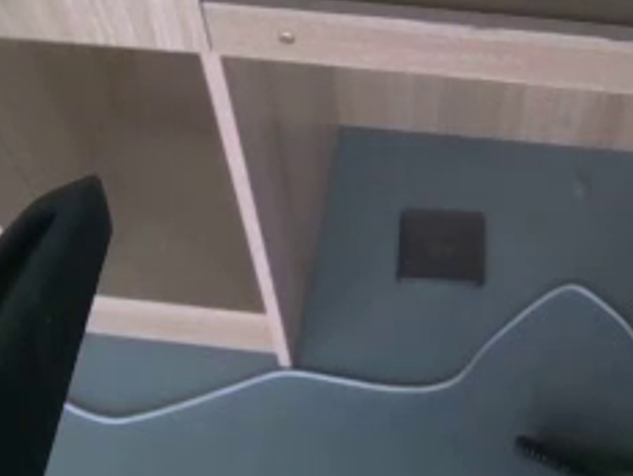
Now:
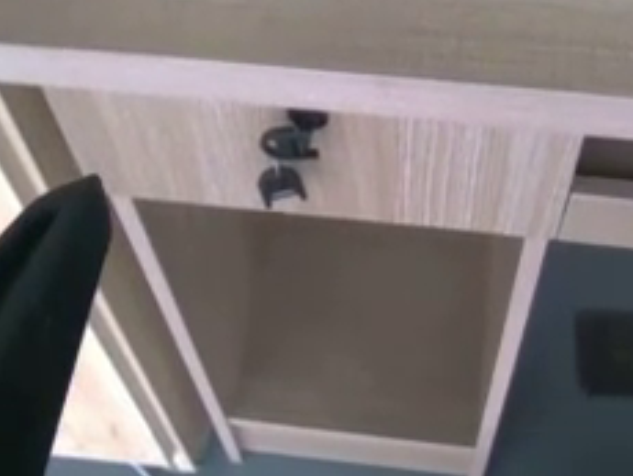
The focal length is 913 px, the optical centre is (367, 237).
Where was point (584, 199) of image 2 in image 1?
[215, 7]
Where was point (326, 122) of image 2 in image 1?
out of view
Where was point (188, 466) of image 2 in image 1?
hidden
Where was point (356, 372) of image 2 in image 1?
[171, 251]
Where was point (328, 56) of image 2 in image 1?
out of view
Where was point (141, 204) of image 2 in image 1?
out of view
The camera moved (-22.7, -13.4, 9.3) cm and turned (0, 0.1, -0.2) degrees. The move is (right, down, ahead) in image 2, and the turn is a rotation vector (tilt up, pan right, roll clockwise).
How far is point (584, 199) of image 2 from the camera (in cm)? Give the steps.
Same point in image 1: (215, 7)
Lens distortion: small
Without the rotation = (215, 7) rotated by (0, -0.1, 0.2) degrees = (214, 6)
Parallax in x = 214 − 584 = -370 px
Pixels from centre = 214 − 367 = -153 px
Depth = (focal length × move right − pixels from centre × move ahead) ÷ parallax = (913 × (-22.7) − (-153) × 9.3) ÷ (-370) = (-20725.1 − (-1422.9)) ÷ (-370) = -19302.2 ÷ (-370) = 52.2 cm
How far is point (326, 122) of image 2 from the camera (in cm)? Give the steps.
Same point in image 1: out of view, so can't triangulate
Depth by eye ≈ 48.4 cm
